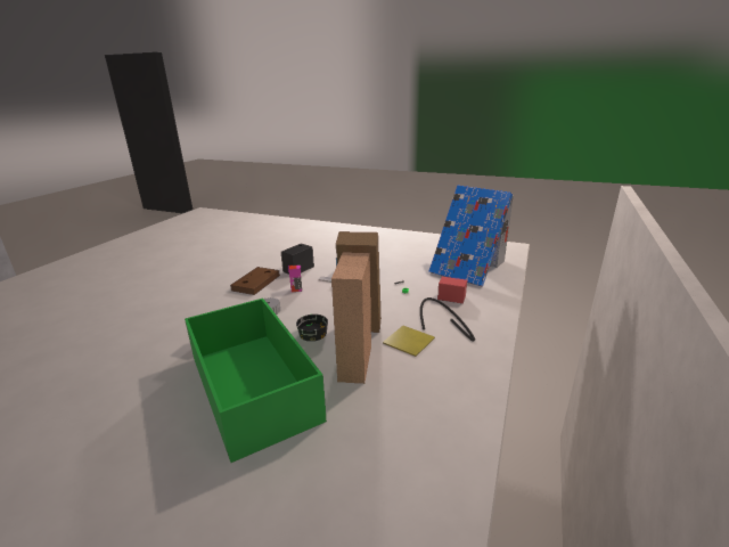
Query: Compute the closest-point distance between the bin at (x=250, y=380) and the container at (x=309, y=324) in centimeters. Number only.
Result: 4.2
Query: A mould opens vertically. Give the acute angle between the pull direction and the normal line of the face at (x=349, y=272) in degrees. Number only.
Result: 0
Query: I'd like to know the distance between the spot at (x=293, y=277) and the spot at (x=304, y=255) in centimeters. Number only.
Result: 10.8
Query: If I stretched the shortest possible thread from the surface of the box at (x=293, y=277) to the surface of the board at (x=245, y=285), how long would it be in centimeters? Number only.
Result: 5.8
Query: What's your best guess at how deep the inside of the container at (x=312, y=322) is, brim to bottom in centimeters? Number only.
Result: 1.8
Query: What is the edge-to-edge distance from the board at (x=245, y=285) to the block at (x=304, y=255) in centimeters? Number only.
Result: 1.7
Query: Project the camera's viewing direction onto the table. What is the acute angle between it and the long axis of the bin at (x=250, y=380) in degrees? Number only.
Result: 30
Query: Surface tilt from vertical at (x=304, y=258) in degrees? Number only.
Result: 1
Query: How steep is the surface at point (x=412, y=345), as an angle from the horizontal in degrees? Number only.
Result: 0
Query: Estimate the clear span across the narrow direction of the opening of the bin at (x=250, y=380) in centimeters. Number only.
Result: 11.6
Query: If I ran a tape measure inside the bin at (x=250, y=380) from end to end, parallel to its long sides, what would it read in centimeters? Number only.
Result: 22.5
